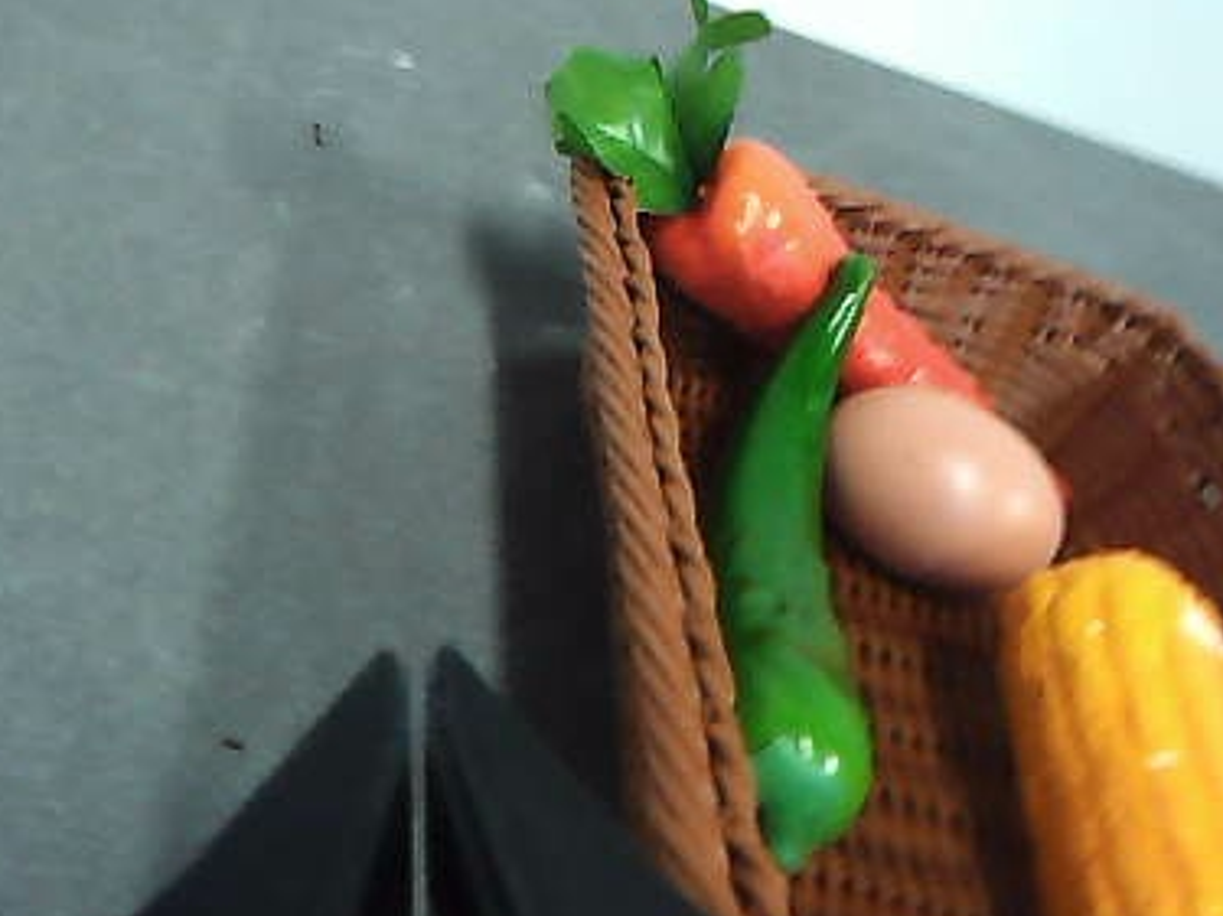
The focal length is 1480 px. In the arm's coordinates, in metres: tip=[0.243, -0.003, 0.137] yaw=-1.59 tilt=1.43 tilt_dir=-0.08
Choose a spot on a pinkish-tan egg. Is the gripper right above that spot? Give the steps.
Pinkish-tan egg: pixel (940, 490)
Where the gripper would land: below the picture
Offset right in the picture ≈ 0.153 m
Offset up in the picture ≈ 0.189 m
Picture right, in the arm's axes = (cos(yaw), sin(yaw)) = (cos(-1.59), sin(-1.59)) = (-0.019, -1.000)
Picture up, in the arm's axes = (-sin(yaw), cos(yaw)) = (1.000, -0.019)
Move = offset right × picture right + offset up × picture up = 0.153 × (-0.019, -1.000) + 0.189 × (1.000, -0.019) = (0.186, -0.157) m
Goal = tip + move = (0.243, -0.003) + (0.186, -0.157) = (0.429, -0.160) m
Distance to move = √(0.186² + (-0.157)²) = 0.243 m
Lined up (within 0.02 m)? 0.243 ≥ 0.02, so no
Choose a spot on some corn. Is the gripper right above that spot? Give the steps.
Corn: pixel (1188, 839)
Where the gripper would land: below the picture
Offset right in the picture ≈ 0.163 m
Offset up in the picture ≈ 0.087 m
Picture right, in the arm's axes = (cos(yaw), sin(yaw)) = (cos(-1.59), sin(-1.59)) = (-0.019, -1.000)
Picture up, in the arm's axes = (-sin(yaw), cos(yaw)) = (1.000, -0.019)
Move = offset right × picture right + offset up × picture up = 0.163 × (-0.019, -1.000) + 0.087 × (1.000, -0.019) = (0.084, -0.165) m
Goal = tip + move = (0.243, -0.003) + (0.084, -0.165) = (0.327, -0.168) m
Distance to move = √(0.084² + (-0.165)²) = 0.185 m
Lined up (within 0.02 m)? 0.185 ≥ 0.02, so no
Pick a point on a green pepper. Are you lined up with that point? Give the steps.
Green pepper: pixel (784, 591)
Where the gripper would land: below the picture
Offset right in the picture ≈ 0.104 m
Offset up in the picture ≈ 0.141 m
Picture right, in the arm's axes = (cos(yaw), sin(yaw)) = (cos(-1.59), sin(-1.59)) = (-0.019, -1.000)
Picture up, in the arm's axes = (-sin(yaw), cos(yaw)) = (1.000, -0.019)
Move = offset right × picture right + offset up × picture up = 0.104 × (-0.019, -1.000) + 0.141 × (1.000, -0.019) = (0.139, -0.107) m
Goal = tip + move = (0.243, -0.003) + (0.139, -0.107) = (0.382, -0.110) m
Distance to move = √(0.139² + (-0.107)²) = 0.175 m
Lined up (within 0.02 m)? 0.175 ≥ 0.02, so no
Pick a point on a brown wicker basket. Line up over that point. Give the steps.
Brown wicker basket: pixel (1182, 399)
Where the gripper would land: below the picture
Offset right in the picture ≈ 0.245 m
Offset up in the picture ≈ 0.259 m
Picture right, in the arm's axes = (cos(yaw), sin(yaw)) = (cos(-1.59), sin(-1.59)) = (-0.019, -1.000)
Picture up, in the arm's axes = (-sin(yaw), cos(yaw)) = (1.000, -0.019)
Move = offset right × picture right + offset up × picture up = 0.245 × (-0.019, -1.000) + 0.259 × (1.000, -0.019) = (0.254, -0.250) m
Goal = tip + move = (0.243, -0.003) + (0.254, -0.250) = (0.497, -0.253) m
Distance to move = √(0.254² + (-0.250)²) = 0.356 m
Lined up before the move (within 0.02 m)? 0.356 ≥ 0.02, so no
